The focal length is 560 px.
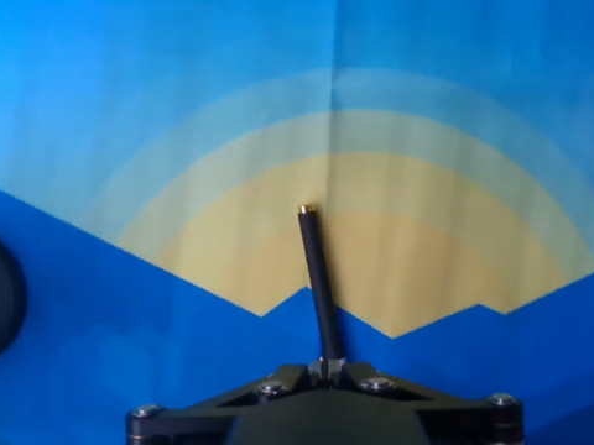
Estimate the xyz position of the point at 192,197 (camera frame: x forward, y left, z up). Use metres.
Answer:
(0.309, 0.057, 0.014)

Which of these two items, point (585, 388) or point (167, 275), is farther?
point (585, 388)

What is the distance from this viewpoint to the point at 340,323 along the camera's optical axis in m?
0.319

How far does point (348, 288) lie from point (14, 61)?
21.3 cm

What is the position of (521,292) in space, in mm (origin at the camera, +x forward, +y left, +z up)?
(324, -133, -42)

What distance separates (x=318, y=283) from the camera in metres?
0.310

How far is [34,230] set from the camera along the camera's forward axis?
30.5cm

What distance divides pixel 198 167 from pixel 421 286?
0.143 meters

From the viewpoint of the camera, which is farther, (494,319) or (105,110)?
(494,319)

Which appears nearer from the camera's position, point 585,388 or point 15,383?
point 15,383

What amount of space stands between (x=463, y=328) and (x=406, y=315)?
0.035 meters

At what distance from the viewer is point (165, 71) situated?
0.994ft

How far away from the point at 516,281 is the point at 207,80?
21.1 cm

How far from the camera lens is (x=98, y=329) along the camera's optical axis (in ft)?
1.021

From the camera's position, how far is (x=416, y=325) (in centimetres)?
32.2

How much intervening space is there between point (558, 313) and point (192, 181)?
0.228m

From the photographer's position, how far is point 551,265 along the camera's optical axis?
324 mm

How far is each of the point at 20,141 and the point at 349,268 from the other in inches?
7.34

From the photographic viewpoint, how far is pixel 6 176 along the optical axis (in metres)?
0.302

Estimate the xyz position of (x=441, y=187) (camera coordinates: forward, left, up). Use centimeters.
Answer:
(31.7, -8.3, 2.0)

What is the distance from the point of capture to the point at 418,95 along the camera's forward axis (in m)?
0.312
